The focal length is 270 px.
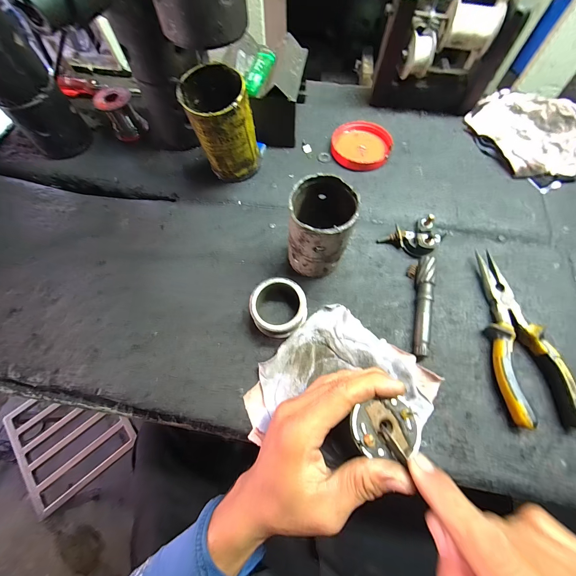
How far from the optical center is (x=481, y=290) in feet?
1.05

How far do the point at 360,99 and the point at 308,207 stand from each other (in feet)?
1.01

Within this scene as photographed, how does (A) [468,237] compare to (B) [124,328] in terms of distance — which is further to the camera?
(A) [468,237]

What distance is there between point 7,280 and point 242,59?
16.94 inches

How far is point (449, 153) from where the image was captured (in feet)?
1.37

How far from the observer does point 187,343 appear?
1.021 feet

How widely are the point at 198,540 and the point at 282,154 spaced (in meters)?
0.46

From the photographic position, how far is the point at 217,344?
0.31 m

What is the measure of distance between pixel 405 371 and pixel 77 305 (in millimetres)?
398

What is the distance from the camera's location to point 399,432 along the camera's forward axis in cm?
19.2

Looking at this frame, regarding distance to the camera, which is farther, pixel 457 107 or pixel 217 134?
pixel 457 107

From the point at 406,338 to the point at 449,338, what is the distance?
1.86 inches

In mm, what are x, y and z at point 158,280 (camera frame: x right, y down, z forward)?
(-167, -9, 341)

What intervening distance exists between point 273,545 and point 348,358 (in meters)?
0.32

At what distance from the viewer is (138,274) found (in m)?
0.34

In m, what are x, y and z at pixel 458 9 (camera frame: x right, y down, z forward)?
(0.212, -0.345, 0.329)

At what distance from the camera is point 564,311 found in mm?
311

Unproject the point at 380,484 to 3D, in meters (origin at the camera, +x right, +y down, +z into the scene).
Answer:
(0.060, 0.128, 0.172)

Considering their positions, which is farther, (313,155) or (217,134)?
(313,155)

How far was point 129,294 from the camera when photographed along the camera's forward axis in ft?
1.09

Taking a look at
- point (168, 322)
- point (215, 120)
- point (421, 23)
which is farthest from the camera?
point (421, 23)

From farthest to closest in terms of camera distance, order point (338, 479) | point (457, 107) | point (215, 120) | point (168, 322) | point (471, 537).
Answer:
point (457, 107), point (168, 322), point (215, 120), point (338, 479), point (471, 537)

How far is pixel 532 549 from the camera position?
0.425 ft
